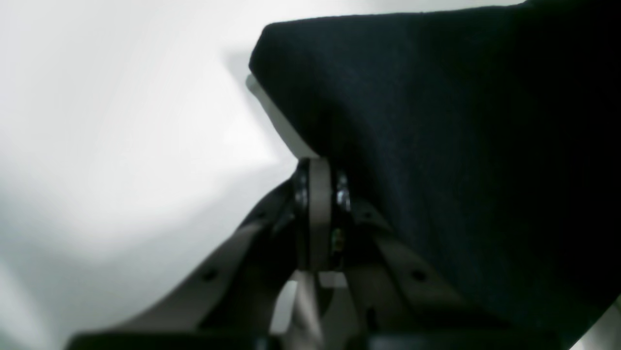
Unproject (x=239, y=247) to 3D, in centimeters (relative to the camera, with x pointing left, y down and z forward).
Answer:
(2.1, 1.9, 7.2)

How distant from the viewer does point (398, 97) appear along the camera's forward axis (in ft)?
0.45

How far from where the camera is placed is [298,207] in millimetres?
94

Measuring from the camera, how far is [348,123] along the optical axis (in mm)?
120

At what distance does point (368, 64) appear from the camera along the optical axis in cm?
13.3

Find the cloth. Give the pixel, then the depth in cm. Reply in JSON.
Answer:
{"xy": [461, 146], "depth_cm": 14.7}

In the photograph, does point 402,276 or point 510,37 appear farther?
point 510,37

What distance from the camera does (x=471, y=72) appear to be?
15.5 cm

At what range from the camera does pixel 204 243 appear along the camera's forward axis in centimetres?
12.2

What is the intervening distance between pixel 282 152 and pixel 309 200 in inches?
1.83

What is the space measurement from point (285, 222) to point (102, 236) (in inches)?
3.55

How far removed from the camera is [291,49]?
0.399ft

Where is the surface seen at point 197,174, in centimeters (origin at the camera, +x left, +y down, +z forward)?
(5.7, -0.1, 12.7)

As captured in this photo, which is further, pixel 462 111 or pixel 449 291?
pixel 462 111

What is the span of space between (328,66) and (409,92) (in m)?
0.05

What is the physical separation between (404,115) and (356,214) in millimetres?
74

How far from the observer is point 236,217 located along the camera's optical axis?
12.6 centimetres
